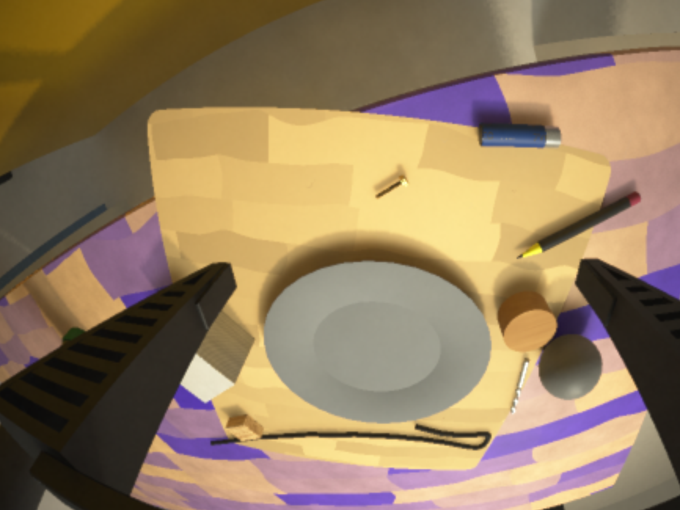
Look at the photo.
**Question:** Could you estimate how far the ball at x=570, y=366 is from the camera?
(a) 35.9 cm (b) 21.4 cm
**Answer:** (b) 21.4 cm

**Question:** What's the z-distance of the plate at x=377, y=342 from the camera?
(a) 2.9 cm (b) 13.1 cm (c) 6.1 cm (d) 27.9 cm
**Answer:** (d) 27.9 cm

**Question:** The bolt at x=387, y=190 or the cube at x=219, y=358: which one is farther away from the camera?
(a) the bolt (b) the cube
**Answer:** (b) the cube

